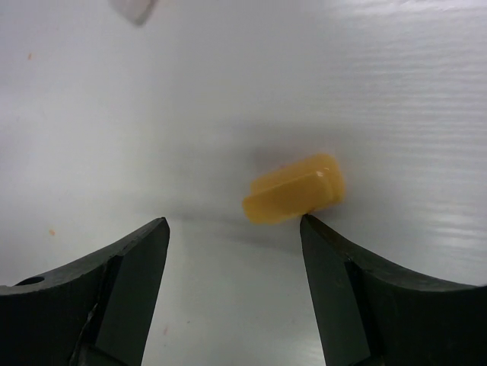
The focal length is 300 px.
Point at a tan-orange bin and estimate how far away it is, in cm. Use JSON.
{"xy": [307, 186], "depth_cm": 13.4}
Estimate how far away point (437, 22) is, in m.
0.11
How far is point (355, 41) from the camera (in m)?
0.12
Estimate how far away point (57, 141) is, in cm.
18.5
